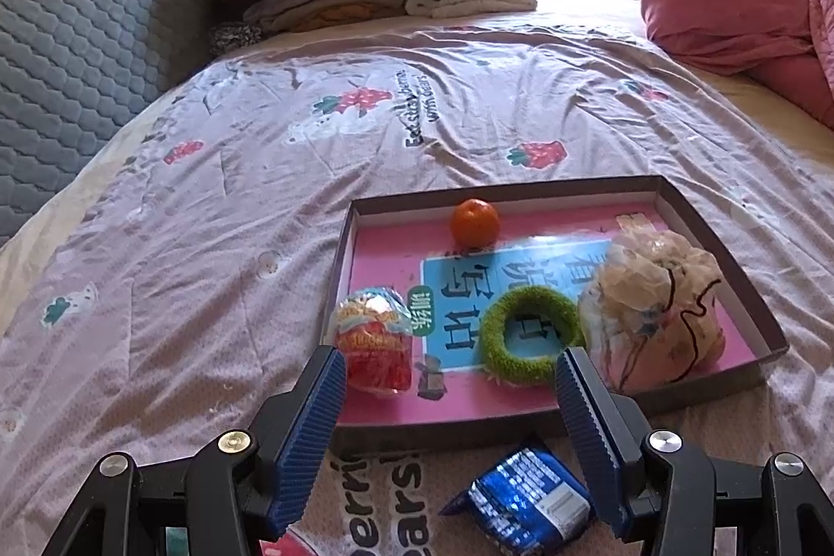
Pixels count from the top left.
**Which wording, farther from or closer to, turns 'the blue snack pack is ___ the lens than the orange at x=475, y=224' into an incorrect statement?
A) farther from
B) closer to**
A) farther from

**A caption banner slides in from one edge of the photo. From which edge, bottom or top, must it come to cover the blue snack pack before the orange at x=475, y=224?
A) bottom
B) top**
A) bottom

